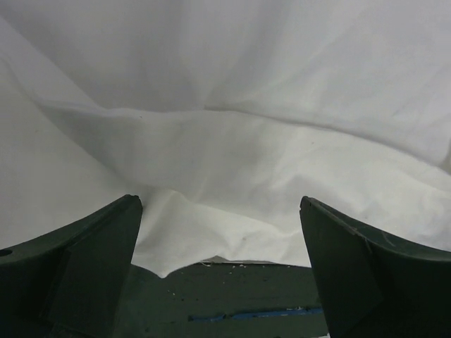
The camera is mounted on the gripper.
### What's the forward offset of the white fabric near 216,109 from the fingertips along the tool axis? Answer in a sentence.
Moving straight along its axis, the tool tip reaches the level of the white fabric near 216,109 after 1.7 in.

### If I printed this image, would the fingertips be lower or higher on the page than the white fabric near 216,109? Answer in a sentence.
The fingertips are lower in the image.

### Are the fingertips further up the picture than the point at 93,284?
Yes.

